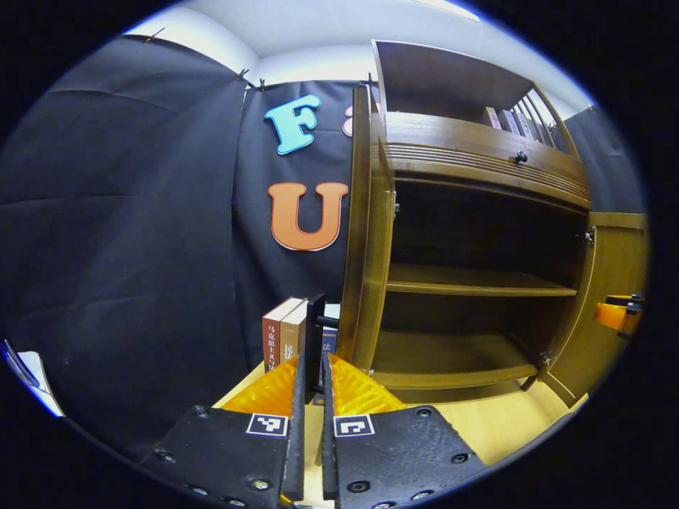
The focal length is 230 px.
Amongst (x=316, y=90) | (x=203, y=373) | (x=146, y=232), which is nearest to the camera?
(x=146, y=232)

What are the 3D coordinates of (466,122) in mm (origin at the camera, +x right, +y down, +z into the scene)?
(236, -269, 295)

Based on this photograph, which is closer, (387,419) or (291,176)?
(387,419)

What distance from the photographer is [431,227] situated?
0.612m

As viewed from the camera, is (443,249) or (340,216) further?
(340,216)

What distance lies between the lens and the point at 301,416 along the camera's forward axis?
0.072 m

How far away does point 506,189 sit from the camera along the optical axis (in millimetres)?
303

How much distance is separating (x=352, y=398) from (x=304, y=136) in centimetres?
90.9

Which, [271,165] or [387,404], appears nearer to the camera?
[387,404]

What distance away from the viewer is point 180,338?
576 millimetres

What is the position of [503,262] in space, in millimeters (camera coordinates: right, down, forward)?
(523, 27, 583)

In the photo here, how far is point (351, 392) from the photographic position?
0.092 metres

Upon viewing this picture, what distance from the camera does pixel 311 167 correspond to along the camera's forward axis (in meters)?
0.763

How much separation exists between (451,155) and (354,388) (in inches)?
15.08

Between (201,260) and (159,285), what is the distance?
0.179m

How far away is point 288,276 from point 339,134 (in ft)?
2.119

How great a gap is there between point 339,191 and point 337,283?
1.208 ft

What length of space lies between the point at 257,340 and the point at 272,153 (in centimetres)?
89.4

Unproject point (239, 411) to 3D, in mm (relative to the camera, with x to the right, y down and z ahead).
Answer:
(-42, 78, 68)

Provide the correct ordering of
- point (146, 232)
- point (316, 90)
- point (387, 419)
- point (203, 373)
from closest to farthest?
point (387, 419), point (146, 232), point (203, 373), point (316, 90)

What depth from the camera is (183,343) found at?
0.582 meters

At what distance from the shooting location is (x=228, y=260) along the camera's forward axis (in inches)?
29.89

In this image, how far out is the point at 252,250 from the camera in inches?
32.00
